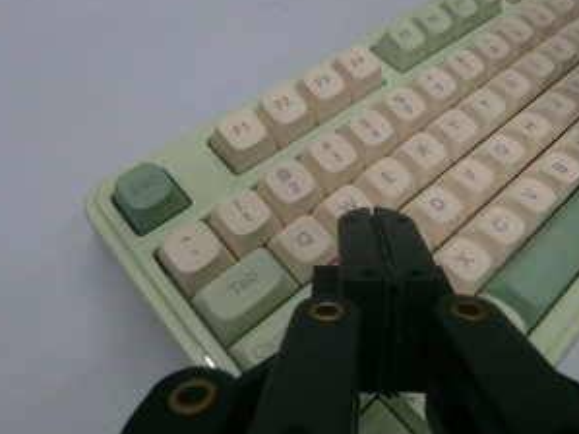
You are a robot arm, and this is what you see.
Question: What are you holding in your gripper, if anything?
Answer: You don't appear to be holding anything, as your black fingers are closed together with nothing visible between them.

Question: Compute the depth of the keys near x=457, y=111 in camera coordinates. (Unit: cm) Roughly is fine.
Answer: ~16 centimeters.

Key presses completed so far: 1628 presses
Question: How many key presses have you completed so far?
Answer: You have completed 1628 key presses so far.

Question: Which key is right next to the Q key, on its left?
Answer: The green Tab key is right next to the Q key, on its left.

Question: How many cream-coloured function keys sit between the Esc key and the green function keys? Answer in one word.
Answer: Four

